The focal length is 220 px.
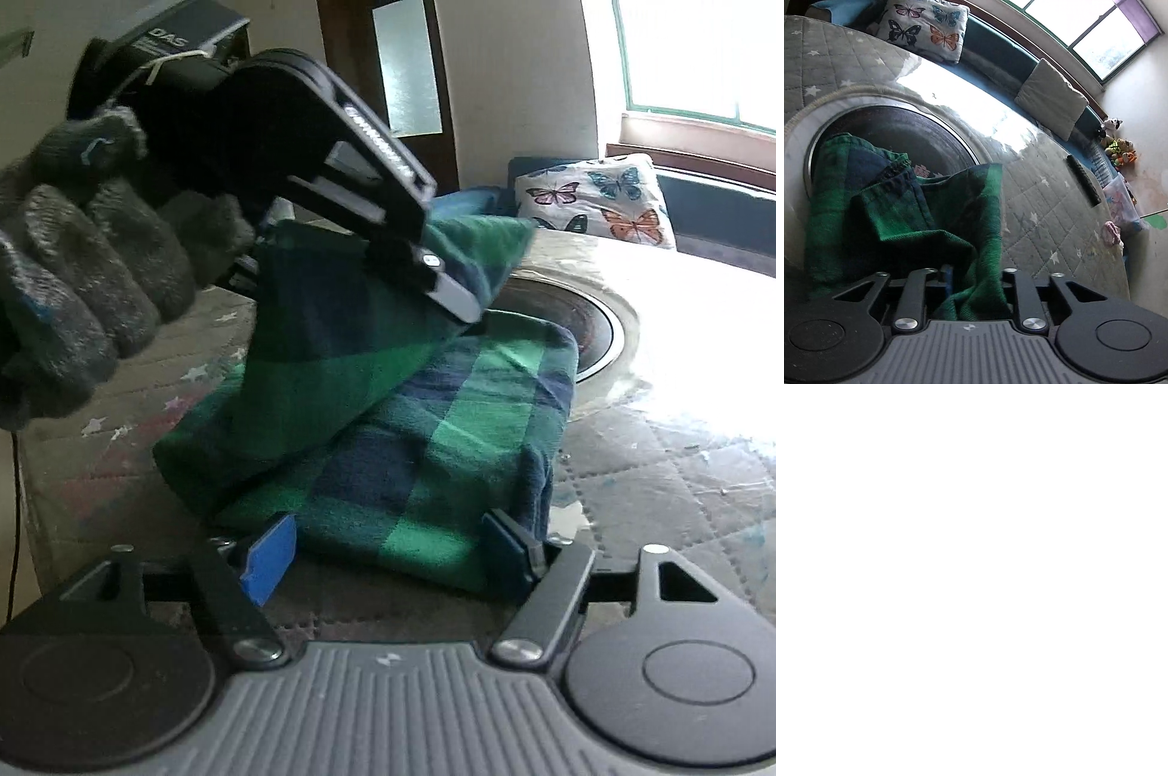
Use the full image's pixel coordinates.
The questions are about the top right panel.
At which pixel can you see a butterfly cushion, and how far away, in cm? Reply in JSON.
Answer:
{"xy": [928, 29], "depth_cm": 112.6}

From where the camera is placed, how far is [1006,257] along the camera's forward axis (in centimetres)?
26.7

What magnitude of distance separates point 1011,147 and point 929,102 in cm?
18.2

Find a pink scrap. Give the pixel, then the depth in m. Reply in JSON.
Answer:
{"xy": [1112, 233], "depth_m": 0.521}

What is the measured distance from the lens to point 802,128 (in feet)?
0.634

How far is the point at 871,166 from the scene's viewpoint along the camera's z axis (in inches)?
6.41

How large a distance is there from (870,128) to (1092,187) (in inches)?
21.99

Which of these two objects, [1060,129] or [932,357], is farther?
[1060,129]

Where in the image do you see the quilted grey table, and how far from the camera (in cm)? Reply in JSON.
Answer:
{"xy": [1043, 225], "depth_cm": 35.4}

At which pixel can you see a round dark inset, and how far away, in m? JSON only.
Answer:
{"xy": [921, 136], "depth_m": 0.302}

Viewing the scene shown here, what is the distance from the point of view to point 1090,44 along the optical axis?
1862 mm

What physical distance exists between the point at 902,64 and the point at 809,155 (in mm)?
309

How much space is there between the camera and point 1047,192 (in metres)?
0.423

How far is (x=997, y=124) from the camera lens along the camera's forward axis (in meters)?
0.457

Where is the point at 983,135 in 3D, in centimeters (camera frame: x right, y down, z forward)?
(1.3, -10.3, 39.5)

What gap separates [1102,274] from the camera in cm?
39.5

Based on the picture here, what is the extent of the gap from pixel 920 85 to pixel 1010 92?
1452 millimetres

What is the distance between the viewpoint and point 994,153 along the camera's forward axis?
38.2cm

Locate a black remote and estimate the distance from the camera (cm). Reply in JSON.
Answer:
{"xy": [1083, 183], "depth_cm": 56.9}

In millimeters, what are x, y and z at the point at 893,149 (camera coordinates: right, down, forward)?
(-103, -55, 260)

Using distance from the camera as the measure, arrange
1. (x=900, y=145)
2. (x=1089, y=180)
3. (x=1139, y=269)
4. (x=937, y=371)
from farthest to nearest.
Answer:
(x=1139, y=269)
(x=1089, y=180)
(x=900, y=145)
(x=937, y=371)

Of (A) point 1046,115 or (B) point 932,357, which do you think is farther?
(A) point 1046,115
